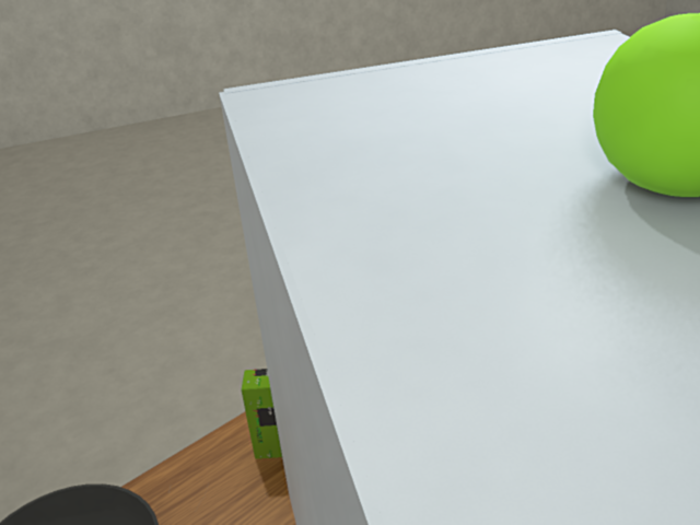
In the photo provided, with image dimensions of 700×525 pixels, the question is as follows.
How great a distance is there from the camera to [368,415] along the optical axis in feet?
0.740

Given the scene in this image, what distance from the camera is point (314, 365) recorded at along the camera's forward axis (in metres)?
0.247

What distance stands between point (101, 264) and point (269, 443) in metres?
1.941

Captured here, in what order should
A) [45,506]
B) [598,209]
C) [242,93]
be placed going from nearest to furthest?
[598,209]
[242,93]
[45,506]

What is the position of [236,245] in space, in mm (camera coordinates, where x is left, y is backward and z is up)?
(385, -2549, 58)

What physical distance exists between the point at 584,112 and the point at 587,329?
205 mm

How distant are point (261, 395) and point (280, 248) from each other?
0.410 meters

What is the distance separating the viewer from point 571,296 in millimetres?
269

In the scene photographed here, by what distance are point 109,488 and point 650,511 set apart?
0.579m

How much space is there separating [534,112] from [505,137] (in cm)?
4.0

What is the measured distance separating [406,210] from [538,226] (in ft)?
0.193

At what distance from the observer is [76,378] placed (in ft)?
6.578

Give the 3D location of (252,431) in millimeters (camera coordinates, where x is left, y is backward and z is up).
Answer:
(94, -723, -163)

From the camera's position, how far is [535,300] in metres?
0.269

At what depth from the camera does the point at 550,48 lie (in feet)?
1.718

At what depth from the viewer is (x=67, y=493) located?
672mm

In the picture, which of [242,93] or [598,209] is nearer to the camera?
[598,209]

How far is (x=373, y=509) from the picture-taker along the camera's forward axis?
0.642ft

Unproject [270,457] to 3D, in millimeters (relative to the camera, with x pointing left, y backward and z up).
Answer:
(79, -742, -194)

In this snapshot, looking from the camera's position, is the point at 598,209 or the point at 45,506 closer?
the point at 598,209

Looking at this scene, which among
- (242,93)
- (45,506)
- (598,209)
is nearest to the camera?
(598,209)

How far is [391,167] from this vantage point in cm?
37.5
